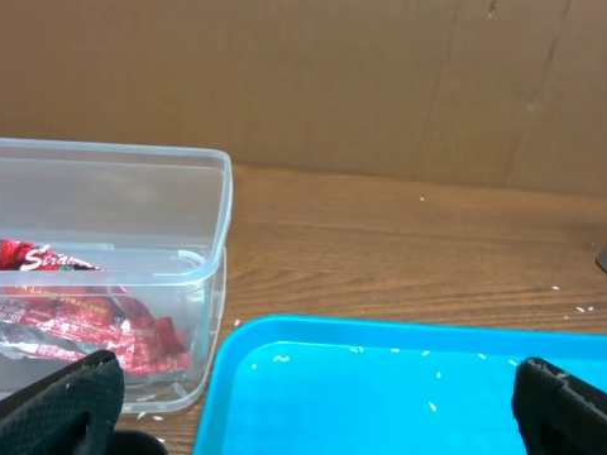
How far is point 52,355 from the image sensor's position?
0.240 meters

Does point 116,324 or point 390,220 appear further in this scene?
point 390,220

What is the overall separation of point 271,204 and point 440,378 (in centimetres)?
29.6

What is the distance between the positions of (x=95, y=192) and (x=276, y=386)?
9.25 inches

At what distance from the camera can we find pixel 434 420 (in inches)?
10.59

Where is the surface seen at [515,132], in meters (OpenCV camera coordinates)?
(0.310, -0.140, 0.586)

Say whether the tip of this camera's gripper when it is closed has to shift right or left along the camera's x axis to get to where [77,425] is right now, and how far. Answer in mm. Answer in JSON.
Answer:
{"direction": "left", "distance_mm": 47}

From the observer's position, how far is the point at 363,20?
0.516 metres

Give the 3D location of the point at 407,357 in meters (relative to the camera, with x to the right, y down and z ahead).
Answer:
(0.081, 0.101, 0.316)

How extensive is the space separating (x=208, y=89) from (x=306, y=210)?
0.223 m

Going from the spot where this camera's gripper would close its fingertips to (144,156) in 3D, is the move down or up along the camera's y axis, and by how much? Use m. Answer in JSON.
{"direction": "up", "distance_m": 0.096}

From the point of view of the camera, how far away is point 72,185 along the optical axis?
1.201 ft

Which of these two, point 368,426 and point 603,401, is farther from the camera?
point 368,426

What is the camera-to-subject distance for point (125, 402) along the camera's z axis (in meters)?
0.260

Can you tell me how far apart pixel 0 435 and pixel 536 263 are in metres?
0.500

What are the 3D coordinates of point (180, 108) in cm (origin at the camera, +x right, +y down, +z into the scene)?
(-17.3, -16.8, 58.4)

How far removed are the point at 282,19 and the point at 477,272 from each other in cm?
38.6

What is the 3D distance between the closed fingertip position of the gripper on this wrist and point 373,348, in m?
0.239

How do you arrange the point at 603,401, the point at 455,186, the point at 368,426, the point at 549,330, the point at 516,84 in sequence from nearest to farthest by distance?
the point at 603,401 → the point at 368,426 → the point at 549,330 → the point at 516,84 → the point at 455,186

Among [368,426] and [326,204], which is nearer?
[368,426]

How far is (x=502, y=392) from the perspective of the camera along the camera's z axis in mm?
293

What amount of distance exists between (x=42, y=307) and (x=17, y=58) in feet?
1.629

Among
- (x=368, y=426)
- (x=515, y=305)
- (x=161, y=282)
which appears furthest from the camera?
(x=515, y=305)

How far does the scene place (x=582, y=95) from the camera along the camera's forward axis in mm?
556

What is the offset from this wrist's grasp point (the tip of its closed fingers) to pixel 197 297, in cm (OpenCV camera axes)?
(-6.0, 0.4, 13.2)

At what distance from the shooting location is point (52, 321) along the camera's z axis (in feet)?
0.736

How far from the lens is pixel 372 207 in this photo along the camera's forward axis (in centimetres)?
53.6
